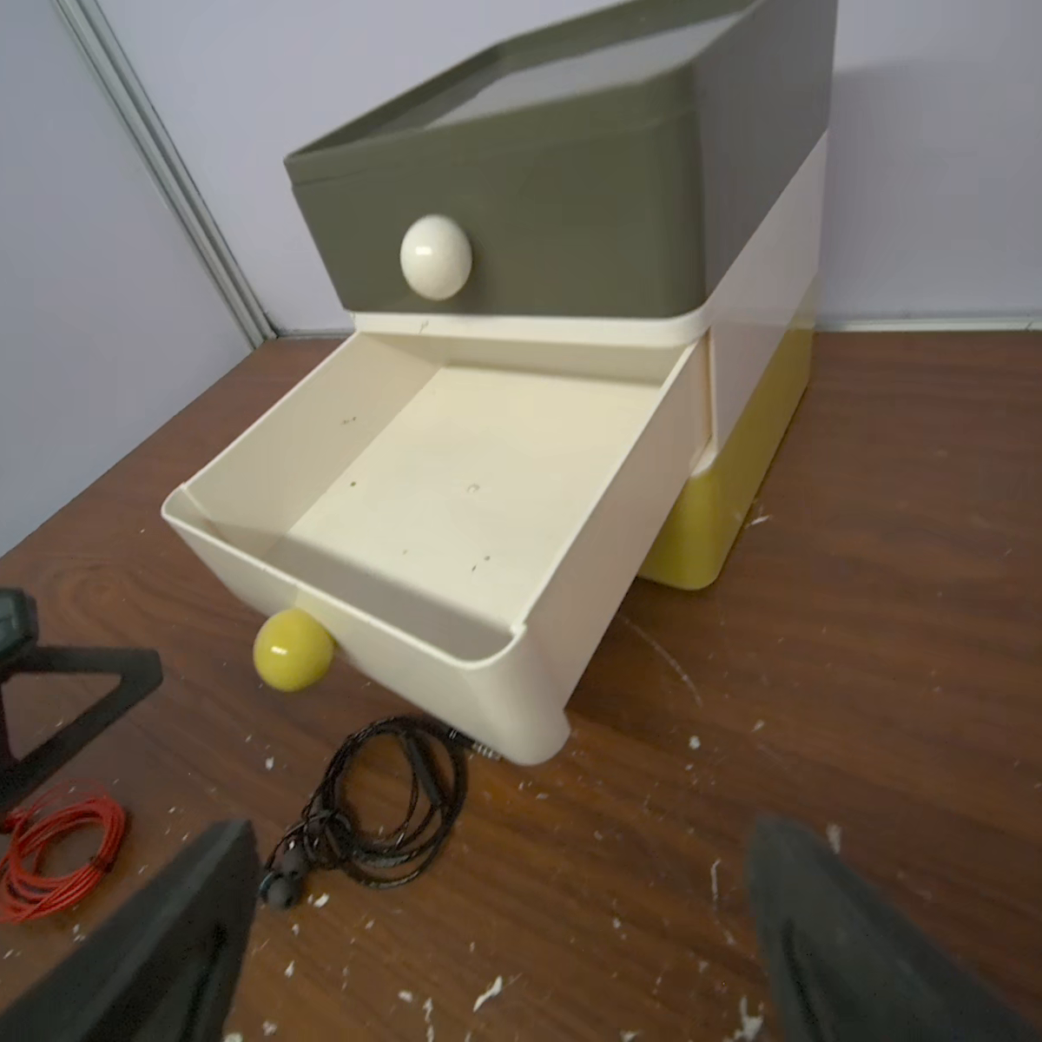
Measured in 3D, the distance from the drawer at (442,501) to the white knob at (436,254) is 0.11m.
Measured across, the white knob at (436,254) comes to 0.03m.
